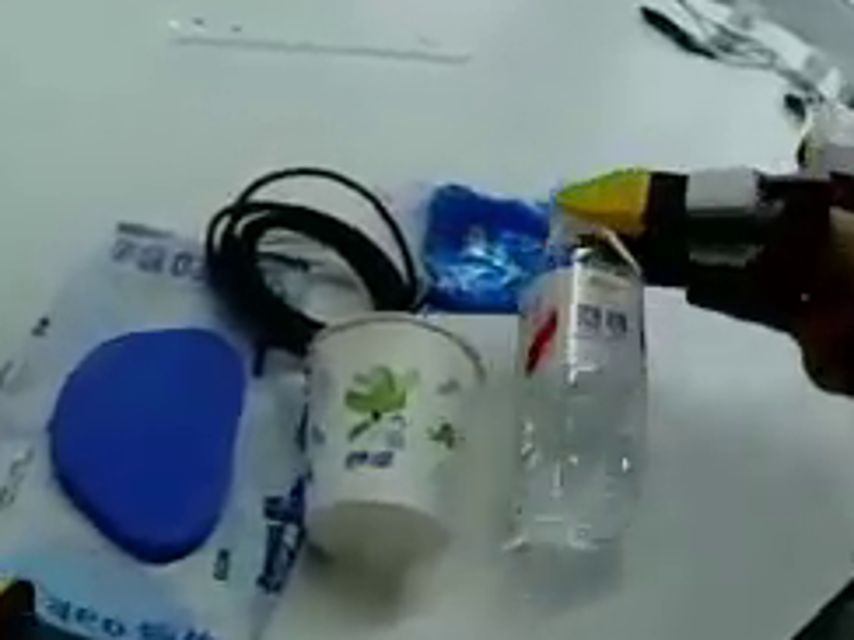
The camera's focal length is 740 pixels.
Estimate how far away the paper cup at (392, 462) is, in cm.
28.7
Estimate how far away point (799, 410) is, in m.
0.455
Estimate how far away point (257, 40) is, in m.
0.601
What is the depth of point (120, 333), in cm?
30.0
